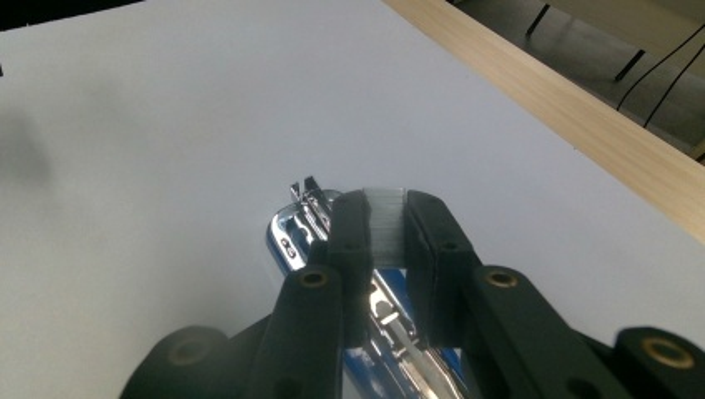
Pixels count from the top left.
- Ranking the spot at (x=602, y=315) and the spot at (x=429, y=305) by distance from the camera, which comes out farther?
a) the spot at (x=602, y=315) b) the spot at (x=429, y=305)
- a) the spot at (x=602, y=315)
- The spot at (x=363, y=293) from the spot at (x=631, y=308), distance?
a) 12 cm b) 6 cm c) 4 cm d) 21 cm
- d) 21 cm
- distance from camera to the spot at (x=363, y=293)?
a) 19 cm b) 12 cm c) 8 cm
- c) 8 cm
